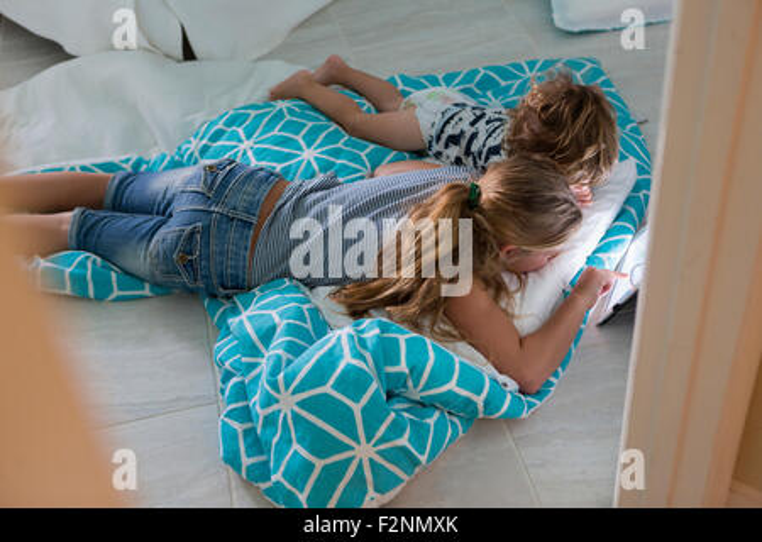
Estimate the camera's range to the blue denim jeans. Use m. Its depth is about 2.45 meters.
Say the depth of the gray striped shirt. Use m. 2.43 meters or so.
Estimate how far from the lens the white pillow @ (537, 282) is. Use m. 2.43 meters.
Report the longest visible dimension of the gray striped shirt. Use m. I'd guess 0.46 meters.
